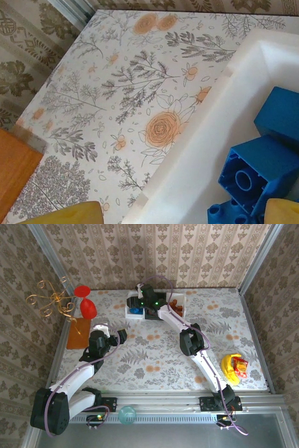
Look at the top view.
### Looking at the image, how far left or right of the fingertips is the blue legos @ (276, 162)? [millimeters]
I'd say 56 millimeters right.

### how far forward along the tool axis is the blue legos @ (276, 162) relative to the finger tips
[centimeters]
Still 5 centimeters.

